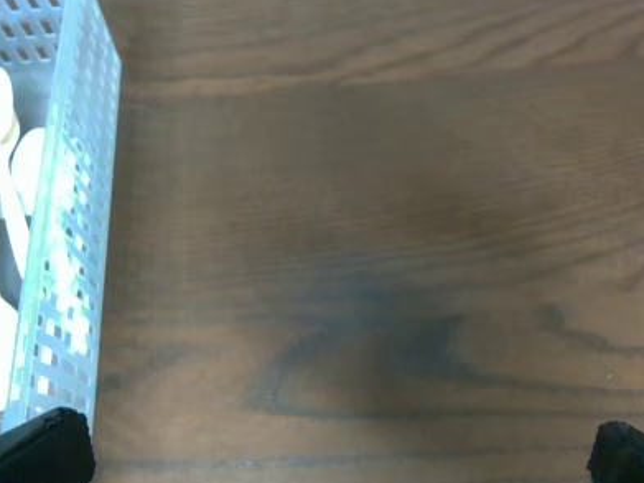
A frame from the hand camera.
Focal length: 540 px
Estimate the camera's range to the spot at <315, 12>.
42.2 centimeters
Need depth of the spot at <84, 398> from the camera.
28.6 centimeters
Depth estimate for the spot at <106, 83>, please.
36.4 centimeters
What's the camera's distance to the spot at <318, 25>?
41.5 centimeters
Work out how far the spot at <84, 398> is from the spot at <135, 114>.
19.8 centimeters
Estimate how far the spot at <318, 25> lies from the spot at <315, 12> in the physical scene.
1.4 centimeters
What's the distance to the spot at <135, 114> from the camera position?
38.3 centimeters
